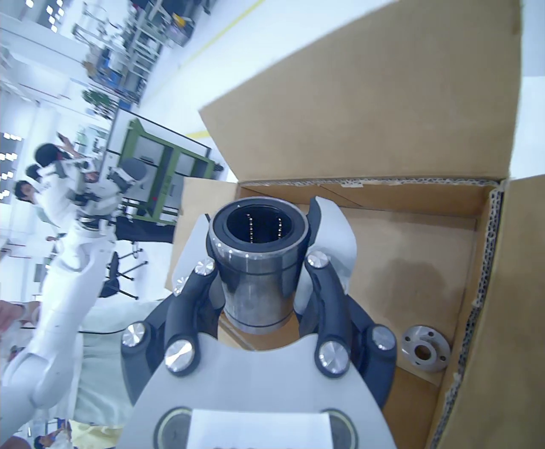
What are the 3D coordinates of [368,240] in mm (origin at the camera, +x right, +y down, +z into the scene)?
(167, 41, 323)

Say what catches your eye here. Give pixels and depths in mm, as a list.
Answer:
- dark polished steel cylinder bearing [255,272]: 92 mm
- open brown cardboard box [383,126]: 145 mm
- small round metal flange [424,349]: 245 mm

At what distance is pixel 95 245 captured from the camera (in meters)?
0.413

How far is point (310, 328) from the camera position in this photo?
0.079m

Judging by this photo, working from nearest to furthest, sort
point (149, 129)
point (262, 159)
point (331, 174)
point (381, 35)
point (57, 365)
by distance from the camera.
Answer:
1. point (381, 35)
2. point (331, 174)
3. point (262, 159)
4. point (57, 365)
5. point (149, 129)

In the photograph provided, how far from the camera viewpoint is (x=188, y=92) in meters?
3.025

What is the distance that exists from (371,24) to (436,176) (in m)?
0.114

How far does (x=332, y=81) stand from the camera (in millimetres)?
143

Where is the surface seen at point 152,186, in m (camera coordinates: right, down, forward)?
(-0.963, -0.247, 1.730)

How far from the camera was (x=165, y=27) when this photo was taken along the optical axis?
3.423 meters

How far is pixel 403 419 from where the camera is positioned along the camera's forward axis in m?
0.176

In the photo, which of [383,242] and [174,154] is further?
[174,154]

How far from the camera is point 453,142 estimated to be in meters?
0.125

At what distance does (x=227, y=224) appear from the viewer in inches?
4.13

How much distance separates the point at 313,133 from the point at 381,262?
0.233 meters

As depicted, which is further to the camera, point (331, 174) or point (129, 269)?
point (129, 269)

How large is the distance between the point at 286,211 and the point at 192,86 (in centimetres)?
362.7

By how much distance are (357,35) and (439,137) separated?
0.280 feet
